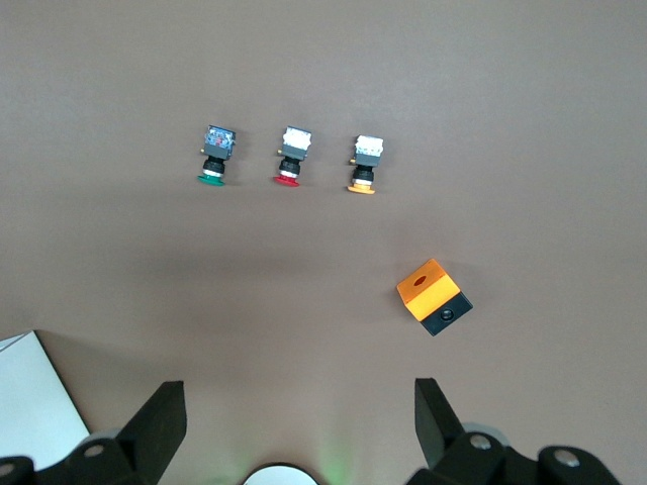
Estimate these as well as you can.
[INFO] camera depth of the spot at pixel (399, 46): 51.8 cm
[INFO] Euclidean distance the spot at pixel (573, 85) to the spot at pixel (399, 46): 24.5 cm
[INFO] additional distance the spot at pixel (92, 344) beyond the spot at pixel (393, 132): 8.7 cm
[INFO] deeper object, the spot at pixel (542, 27) vs the spot at pixel (273, 344): The spot at pixel (273, 344)
[INFO] distance the spot at pixel (92, 344) to the spot at pixel (273, 344): 29.7 cm
